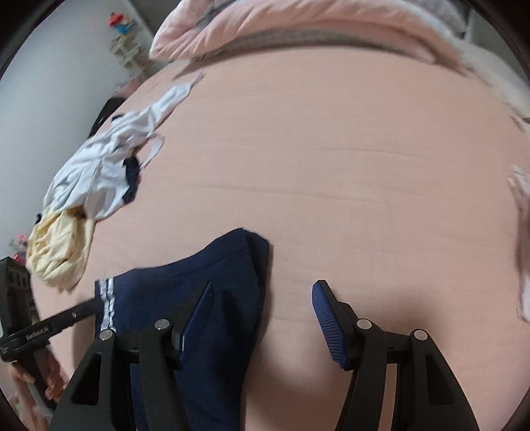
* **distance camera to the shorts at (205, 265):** 6.3 inches
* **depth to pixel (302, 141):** 7.8 inches
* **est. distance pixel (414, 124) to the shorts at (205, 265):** 10.6 inches
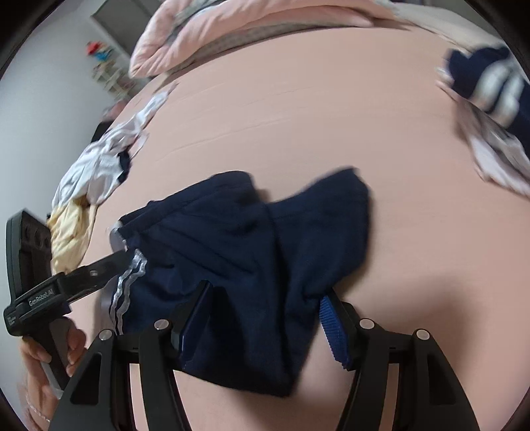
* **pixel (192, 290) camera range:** 5.3 inches
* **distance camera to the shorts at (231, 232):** 5.3 inches
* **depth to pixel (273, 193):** 6.2 inches
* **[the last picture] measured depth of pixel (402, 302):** 3.6 inches
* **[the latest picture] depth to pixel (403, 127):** 5.3 inches
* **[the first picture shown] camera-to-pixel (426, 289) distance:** 4.2 inches
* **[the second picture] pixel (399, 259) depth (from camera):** 4.0 inches
